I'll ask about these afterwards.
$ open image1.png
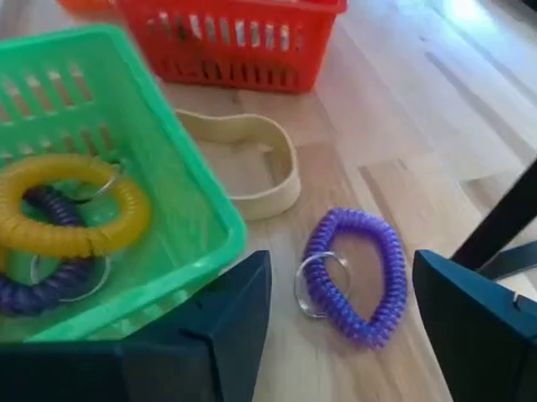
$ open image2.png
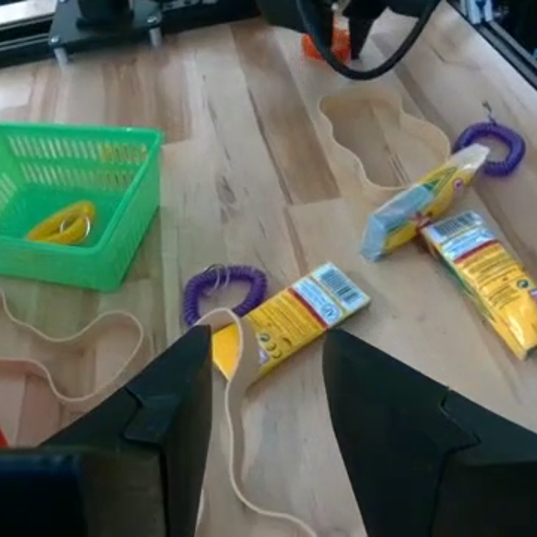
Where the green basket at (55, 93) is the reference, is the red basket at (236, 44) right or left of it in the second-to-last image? right
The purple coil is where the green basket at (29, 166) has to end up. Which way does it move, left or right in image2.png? right
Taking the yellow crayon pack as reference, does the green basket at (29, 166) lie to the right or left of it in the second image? left
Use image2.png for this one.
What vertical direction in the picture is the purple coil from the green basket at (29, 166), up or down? down
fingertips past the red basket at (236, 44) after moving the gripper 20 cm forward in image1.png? yes
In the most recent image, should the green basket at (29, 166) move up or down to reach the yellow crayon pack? down
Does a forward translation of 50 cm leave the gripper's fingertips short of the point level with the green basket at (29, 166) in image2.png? no
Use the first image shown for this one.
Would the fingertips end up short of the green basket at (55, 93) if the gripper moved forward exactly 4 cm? yes
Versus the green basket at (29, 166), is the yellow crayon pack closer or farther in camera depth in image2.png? closer
